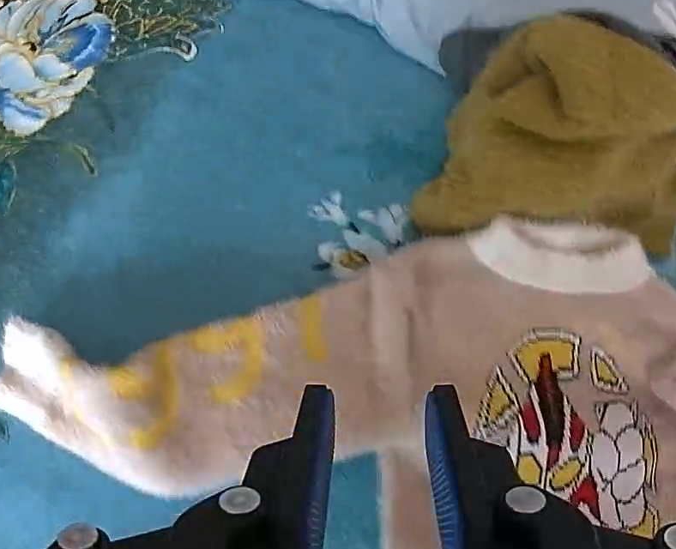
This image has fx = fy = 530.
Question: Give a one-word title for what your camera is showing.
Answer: Clothes

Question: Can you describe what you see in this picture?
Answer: My black gripper is over a fuzzy pinkish-beige sweater with a colorful design, lying beside a mustard-colored fuzzy item on a blue floral surface.

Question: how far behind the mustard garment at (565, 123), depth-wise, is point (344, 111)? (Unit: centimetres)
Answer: 15.5

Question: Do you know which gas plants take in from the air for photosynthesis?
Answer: Carbon dioxide

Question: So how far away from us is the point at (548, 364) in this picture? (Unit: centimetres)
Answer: 40.3

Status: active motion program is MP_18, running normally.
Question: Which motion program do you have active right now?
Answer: The active motion program is MP_18.

